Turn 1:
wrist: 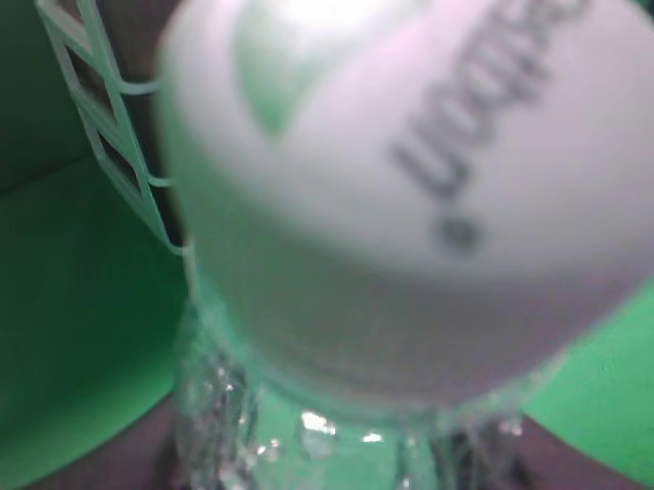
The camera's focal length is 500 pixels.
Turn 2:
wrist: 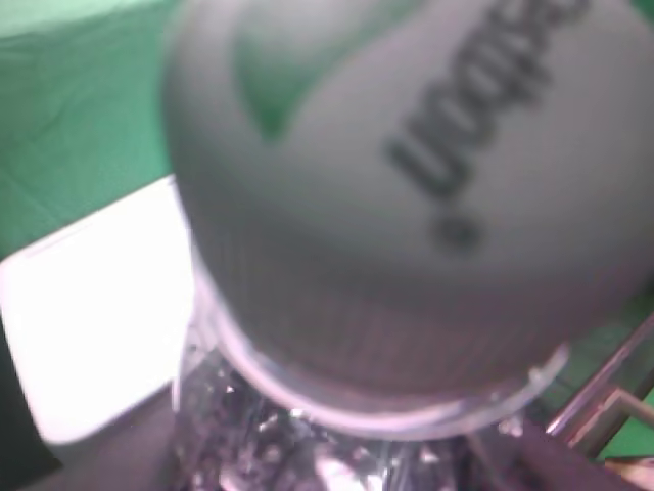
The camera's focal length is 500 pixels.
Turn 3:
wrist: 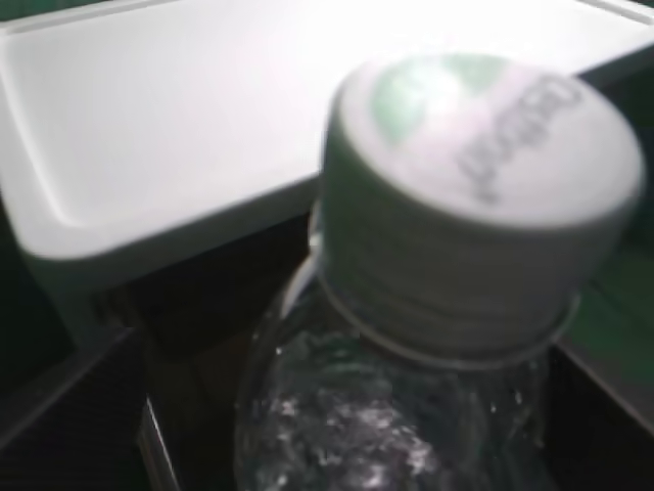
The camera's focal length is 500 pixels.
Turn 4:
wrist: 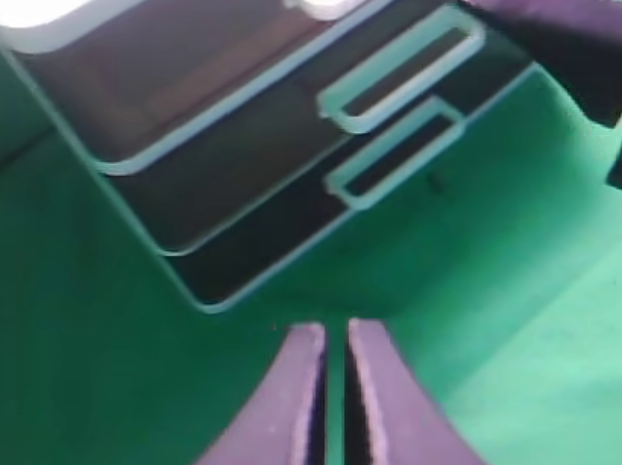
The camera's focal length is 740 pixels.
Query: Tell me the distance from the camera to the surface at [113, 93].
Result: Approx. 341 mm
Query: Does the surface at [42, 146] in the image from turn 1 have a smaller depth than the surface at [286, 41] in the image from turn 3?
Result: No
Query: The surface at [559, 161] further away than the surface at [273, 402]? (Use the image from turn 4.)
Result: Yes
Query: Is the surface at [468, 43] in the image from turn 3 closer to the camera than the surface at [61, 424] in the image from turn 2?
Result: No
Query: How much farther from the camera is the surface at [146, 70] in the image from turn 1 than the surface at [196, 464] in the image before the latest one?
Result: 141 mm
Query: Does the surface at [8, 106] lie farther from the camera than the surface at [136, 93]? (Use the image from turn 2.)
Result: No
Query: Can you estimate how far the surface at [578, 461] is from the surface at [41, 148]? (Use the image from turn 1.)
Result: Approx. 675 mm
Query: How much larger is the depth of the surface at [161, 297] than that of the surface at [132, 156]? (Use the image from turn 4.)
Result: Approx. 183 mm
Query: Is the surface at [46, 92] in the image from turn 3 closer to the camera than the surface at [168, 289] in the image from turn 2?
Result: Yes
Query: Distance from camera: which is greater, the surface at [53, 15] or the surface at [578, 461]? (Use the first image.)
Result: The surface at [53, 15]
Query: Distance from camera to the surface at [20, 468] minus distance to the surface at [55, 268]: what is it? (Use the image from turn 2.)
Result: Approx. 72 mm
